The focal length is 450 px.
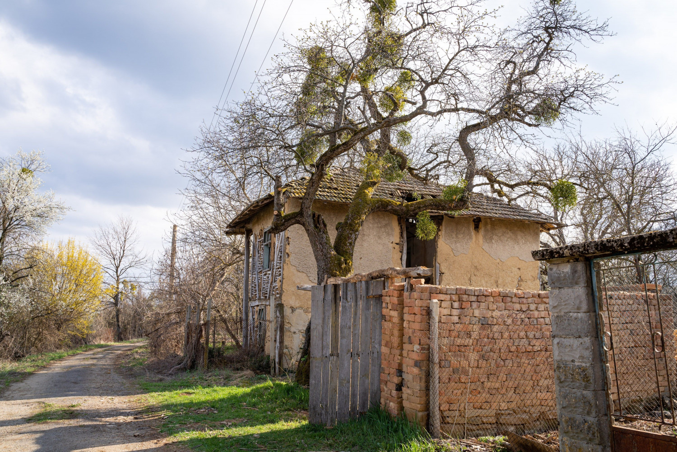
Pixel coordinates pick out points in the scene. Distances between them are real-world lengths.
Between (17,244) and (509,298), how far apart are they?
21.9 m

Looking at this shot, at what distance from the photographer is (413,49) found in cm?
999

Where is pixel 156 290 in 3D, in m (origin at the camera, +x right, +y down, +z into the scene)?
(-7.69, 2.72, 18.98)

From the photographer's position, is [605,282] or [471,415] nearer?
[605,282]

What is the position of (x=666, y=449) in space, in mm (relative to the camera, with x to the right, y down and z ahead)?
(2424, 1648, 3311)

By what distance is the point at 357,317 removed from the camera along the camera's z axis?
6598mm

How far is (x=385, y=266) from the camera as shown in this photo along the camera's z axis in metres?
13.9

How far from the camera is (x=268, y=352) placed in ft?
43.1

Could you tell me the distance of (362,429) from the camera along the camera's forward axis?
5.84 metres

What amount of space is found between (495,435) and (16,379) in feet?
41.5

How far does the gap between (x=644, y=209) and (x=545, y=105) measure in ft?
28.8

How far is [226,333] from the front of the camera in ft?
54.2

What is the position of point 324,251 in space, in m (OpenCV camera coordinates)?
(-0.30, 0.57, 9.84)

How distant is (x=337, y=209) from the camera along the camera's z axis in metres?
13.4

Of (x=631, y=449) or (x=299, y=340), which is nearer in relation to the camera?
(x=631, y=449)

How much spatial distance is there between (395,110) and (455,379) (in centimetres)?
663

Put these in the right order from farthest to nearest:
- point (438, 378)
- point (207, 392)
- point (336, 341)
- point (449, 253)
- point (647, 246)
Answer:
1. point (449, 253)
2. point (207, 392)
3. point (336, 341)
4. point (438, 378)
5. point (647, 246)

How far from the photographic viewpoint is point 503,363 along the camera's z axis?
20.1 feet

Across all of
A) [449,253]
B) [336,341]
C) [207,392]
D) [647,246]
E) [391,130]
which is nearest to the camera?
[647,246]

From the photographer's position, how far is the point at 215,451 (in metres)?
5.61

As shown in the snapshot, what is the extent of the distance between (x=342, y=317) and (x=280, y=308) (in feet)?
19.5

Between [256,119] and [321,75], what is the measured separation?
1701mm

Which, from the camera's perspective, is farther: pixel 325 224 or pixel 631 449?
pixel 325 224
